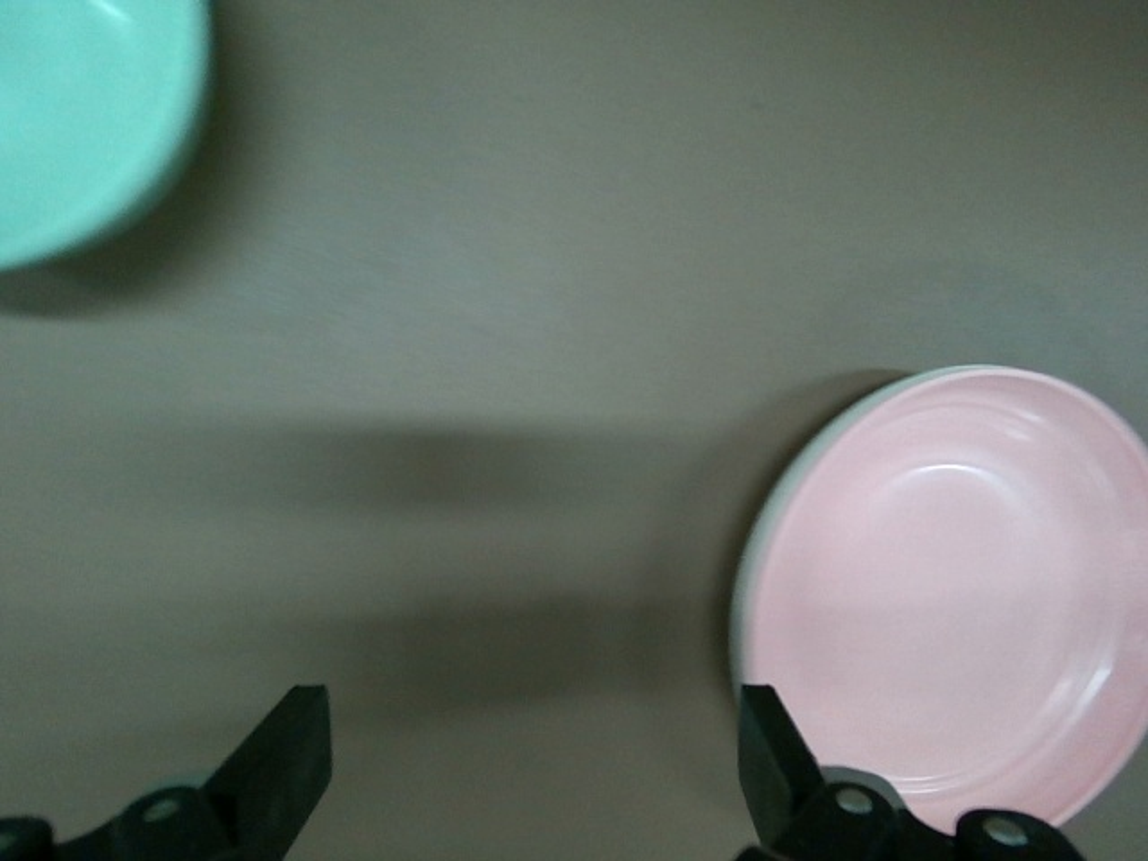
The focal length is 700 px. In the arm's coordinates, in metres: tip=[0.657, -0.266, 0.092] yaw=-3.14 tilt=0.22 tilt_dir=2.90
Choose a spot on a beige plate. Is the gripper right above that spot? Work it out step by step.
Beige plate: pixel (754, 558)
Where the gripper would land: (497, 574)
Gap right in the picture ≈ 0.097 m
Gap up in the picture ≈ 0.001 m
Picture right, in the arm's axes = (cos(yaw), sin(yaw)) = (cos(-3.14), sin(-3.14)) = (-1.000, -0.002)
Picture up, in the arm's axes = (-sin(yaw), cos(yaw)) = (0.002, -1.000)
Move = gap right × picture right + gap up × picture up = 0.097 × (-1.000, -0.002) + 0.001 × (0.002, -1.000) = (-0.097, -0.001) m
New position = tip + move = (0.657, -0.266) + (-0.097, -0.001) = (0.560, -0.267) m
Distance to move = √((-0.097)² + (-0.001)²) = 0.097 m
Lined up (within 0.02 m)? 0.097 ≥ 0.02, so no
